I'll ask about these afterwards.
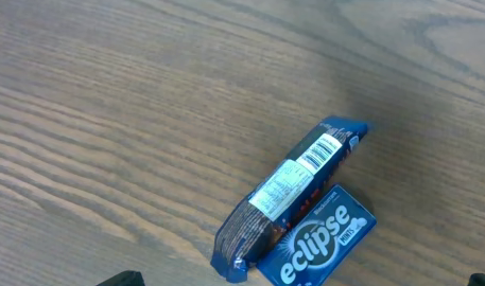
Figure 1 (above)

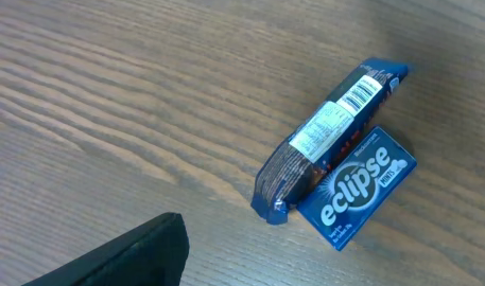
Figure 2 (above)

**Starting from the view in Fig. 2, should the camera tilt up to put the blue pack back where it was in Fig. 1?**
Yes.

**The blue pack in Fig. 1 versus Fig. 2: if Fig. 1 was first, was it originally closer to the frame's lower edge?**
Yes.

